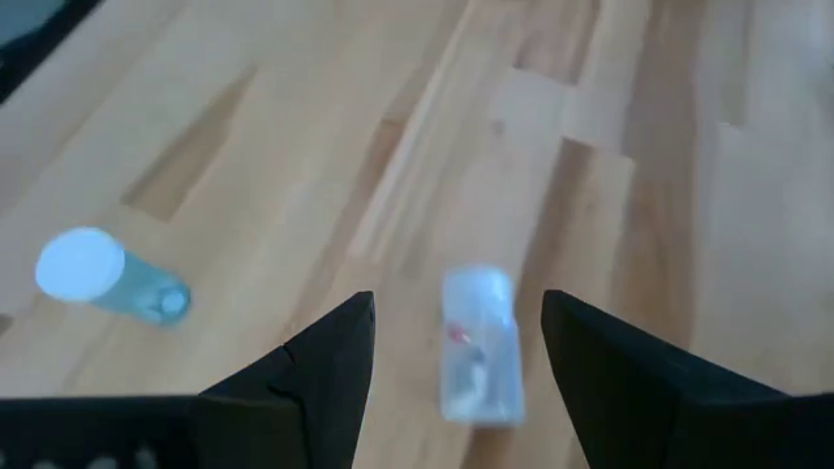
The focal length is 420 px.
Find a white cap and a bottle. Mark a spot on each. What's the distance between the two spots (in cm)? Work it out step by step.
White cap: at (80, 267), depth ~ 14.9 cm
Bottle: at (482, 384), depth ~ 17.9 cm
Offset across the image ~ 15.7 cm
Depth offset = 17.9 - 14.9 = 3.0 cm
Distance = sqrt(offset across the image**2 + depth offset**2) = sqrt(15.7**2 + 3.0**2) = 16.0 cm
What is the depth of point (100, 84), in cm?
25.3
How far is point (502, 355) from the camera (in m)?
0.180
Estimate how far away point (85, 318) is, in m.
0.200
